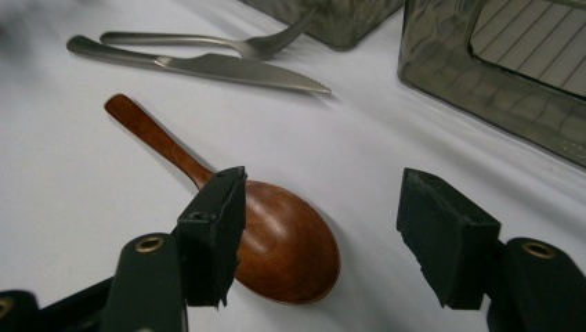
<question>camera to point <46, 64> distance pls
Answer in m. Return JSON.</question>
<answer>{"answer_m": 0.249}</answer>
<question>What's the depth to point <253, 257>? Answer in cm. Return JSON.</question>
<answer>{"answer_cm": 9.8}</answer>
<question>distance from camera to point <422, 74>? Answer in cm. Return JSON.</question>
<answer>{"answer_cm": 15.1}</answer>
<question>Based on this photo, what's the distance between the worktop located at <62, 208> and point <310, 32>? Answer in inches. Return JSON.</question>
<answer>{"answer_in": 7.1}</answer>
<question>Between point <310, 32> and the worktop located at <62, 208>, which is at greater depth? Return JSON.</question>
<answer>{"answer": "point <310, 32>"}</answer>
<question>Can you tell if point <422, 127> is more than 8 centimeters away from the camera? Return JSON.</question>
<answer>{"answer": true}</answer>
